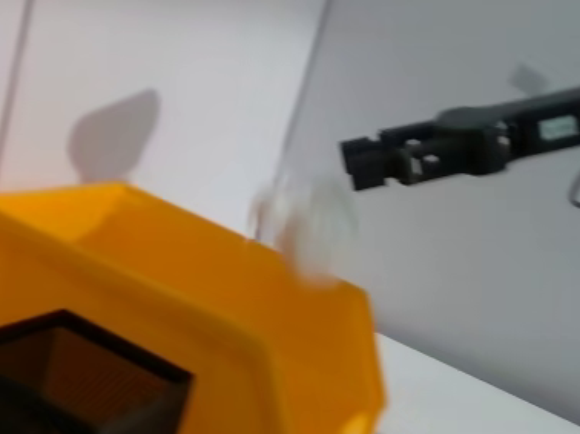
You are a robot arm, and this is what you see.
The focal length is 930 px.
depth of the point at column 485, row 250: 85.7cm
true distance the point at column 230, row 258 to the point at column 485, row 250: 34.9cm
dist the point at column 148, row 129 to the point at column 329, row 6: 29.3cm
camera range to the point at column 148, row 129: 67.4cm
